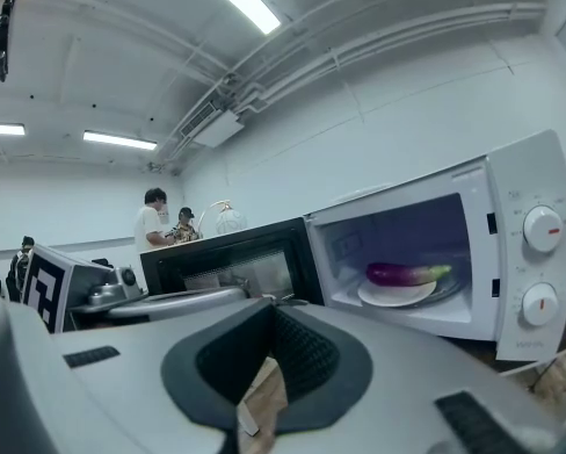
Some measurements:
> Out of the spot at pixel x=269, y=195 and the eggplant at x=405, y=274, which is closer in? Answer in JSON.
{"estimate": "eggplant at x=405, y=274"}
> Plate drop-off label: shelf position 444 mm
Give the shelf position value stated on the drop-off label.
444 mm
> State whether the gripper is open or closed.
The gripper's jaws appear to be open, with a gap between them.
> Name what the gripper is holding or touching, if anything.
Nothing that can be seen
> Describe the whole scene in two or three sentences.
A white microwave stands with its door open, and a purple and green eggplant-like item rests on a white plate inside. Grey gripper parts fill the foreground, with a black-and-white patterned marker off to the left. People are in the background of a white-walled room with ceiling lights and exposed pipes.
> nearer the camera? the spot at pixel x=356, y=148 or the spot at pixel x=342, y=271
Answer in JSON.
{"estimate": "spot at pixel x=342, y=271"}
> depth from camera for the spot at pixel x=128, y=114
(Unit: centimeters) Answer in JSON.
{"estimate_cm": 200}
